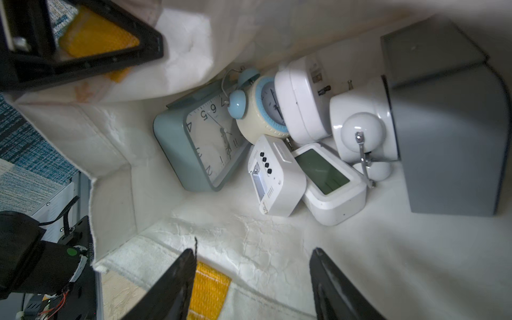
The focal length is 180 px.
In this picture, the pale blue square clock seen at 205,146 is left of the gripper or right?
left
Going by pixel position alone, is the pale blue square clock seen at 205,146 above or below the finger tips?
above
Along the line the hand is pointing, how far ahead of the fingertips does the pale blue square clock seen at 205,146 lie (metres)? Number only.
0.113
